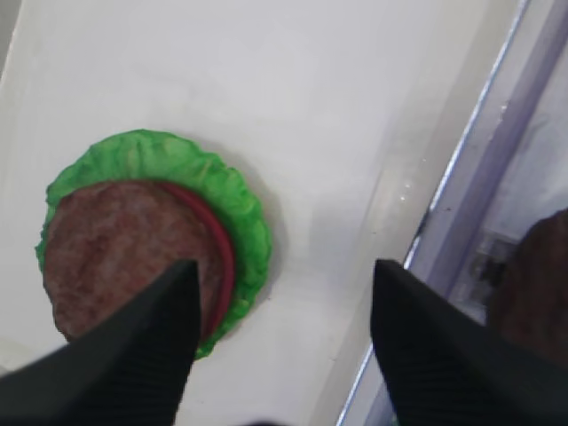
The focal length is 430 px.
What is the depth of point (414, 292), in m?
0.10
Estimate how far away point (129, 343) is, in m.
0.08
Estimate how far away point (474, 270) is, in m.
0.22
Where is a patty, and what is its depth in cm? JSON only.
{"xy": [117, 232], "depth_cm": 18.9}
